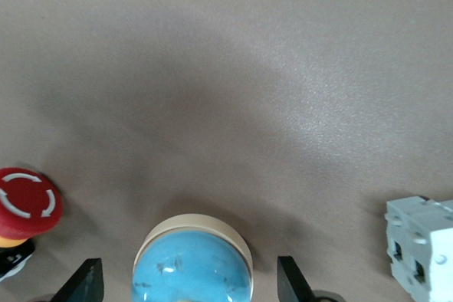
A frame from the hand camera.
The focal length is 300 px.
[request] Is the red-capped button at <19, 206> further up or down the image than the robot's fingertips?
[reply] Up.
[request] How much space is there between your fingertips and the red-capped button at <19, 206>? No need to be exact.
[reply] Approximately 9 cm.
